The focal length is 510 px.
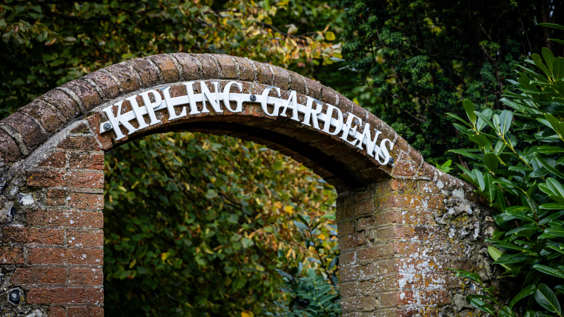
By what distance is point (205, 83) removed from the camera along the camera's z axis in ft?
9.53

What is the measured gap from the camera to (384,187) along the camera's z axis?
350 centimetres

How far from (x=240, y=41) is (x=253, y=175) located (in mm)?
1706

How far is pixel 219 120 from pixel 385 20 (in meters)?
2.49

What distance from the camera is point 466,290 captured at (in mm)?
3455

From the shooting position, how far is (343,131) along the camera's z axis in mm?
3299

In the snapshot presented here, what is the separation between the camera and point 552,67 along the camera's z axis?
3252 millimetres

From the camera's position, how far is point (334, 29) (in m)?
9.02

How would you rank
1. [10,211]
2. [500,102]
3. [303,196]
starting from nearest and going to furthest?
[10,211]
[500,102]
[303,196]

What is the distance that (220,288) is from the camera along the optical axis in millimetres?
5879

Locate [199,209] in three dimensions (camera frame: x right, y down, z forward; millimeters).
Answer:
(-987, 610, 6098)

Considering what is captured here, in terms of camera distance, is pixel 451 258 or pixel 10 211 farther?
pixel 451 258

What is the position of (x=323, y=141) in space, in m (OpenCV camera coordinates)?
(0.27, -0.11, 3.36)

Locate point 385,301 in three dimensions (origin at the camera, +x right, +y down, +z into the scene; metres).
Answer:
(0.67, 0.93, 3.32)

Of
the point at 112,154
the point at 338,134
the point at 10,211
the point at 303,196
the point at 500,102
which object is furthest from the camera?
the point at 303,196

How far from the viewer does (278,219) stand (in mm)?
5875

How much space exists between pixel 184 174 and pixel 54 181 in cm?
363

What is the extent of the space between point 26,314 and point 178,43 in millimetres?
3823

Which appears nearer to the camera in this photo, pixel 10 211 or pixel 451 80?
pixel 10 211

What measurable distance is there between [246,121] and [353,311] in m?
1.53

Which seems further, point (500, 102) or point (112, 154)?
point (112, 154)

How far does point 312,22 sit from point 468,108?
6.38 metres

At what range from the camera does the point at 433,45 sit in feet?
15.5
